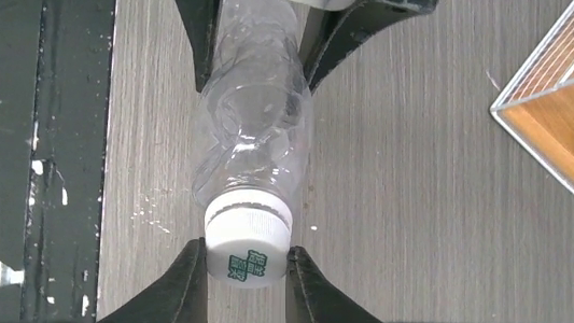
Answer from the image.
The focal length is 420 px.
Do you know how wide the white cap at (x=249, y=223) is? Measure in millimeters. 29 mm
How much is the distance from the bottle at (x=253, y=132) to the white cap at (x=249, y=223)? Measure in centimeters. 5.5 cm
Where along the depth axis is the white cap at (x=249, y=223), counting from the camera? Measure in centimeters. 14.0 cm
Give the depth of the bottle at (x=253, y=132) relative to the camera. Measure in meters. 0.182 m
